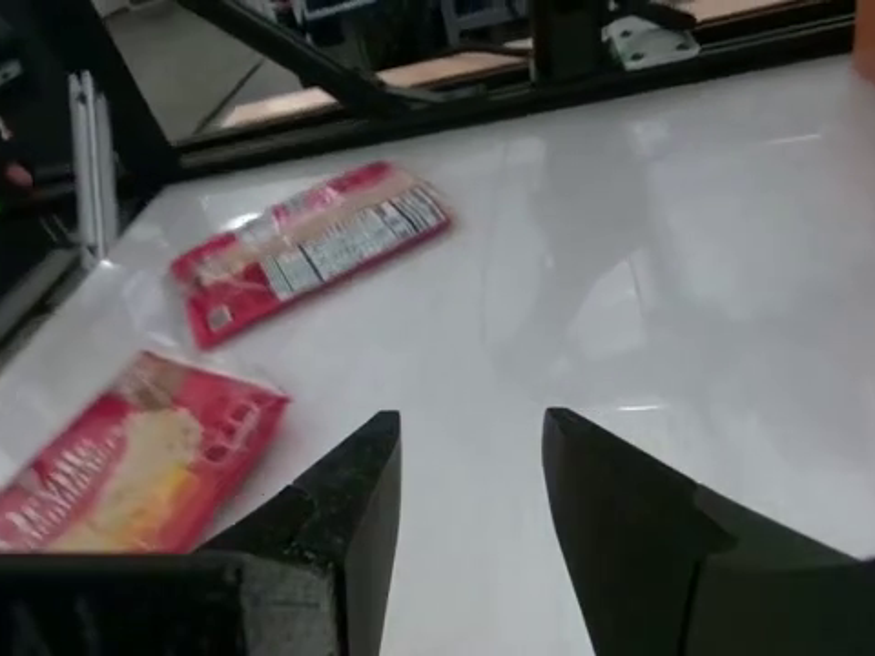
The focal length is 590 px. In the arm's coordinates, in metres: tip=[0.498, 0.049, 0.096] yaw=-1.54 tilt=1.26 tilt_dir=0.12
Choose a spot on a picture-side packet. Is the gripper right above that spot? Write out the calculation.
Picture-side packet: at (126, 463)
Where the gripper would land: (538, 653)
Offset right in the image ≈ -0.157 m
Offset up in the image ≈ 0.082 m
Image right, in the arm's axes = (cos(yaw), sin(yaw)) = (cos(-1.54), sin(-1.54)) = (0.031, -1.000)
Image up, in the arm's axes = (-sin(yaw), cos(yaw)) = (1.000, 0.031)
Move = offset right × image right + offset up × image up = -0.157 × (0.031, -1.000) + 0.082 × (1.000, 0.031) = (0.077, 0.160) m
New position = tip + move = (0.498, 0.049) + (0.077, 0.160) = (0.575, 0.209) m
Length of the move = √(0.077² + 0.160²) = 0.178 m
Lined up (within 0.02 m)? 0.178 ≥ 0.02, so no
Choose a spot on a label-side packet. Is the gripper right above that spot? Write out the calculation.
Label-side packet: at (312, 246)
Where the gripper would land: (538, 653)
Offset right in the image ≈ -0.092 m
Offset up in the image ≈ 0.224 m
Image right, in the arm's axes = (cos(yaw), sin(yaw)) = (cos(-1.54), sin(-1.54)) = (0.031, -1.000)
Image up, in the arm's axes = (-sin(yaw), cos(yaw)) = (1.000, 0.031)
Move = offset right × image right + offset up × image up = -0.092 × (0.031, -1.000) + 0.224 × (1.000, 0.031) = (0.221, 0.099) m
New position = tip + move = (0.498, 0.049) + (0.221, 0.099) = (0.719, 0.148) m
Length of the move = √(0.221² + 0.099²) = 0.242 m
Lined up (within 0.02 m)? 0.242 ≥ 0.02, so no
